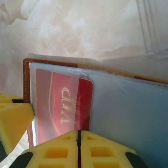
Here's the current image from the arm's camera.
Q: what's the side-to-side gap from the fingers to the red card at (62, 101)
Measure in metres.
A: 0.013 metres to the left, more or less.
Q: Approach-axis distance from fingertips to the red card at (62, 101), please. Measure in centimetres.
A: 1.8 centimetres along the approach axis.
